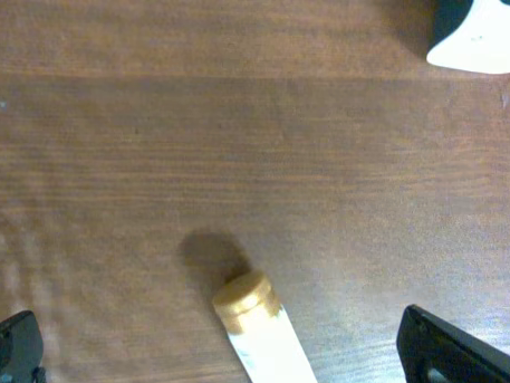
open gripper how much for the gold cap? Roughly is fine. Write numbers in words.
Four centimetres.
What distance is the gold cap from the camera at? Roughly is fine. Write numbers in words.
Twenty-six centimetres.
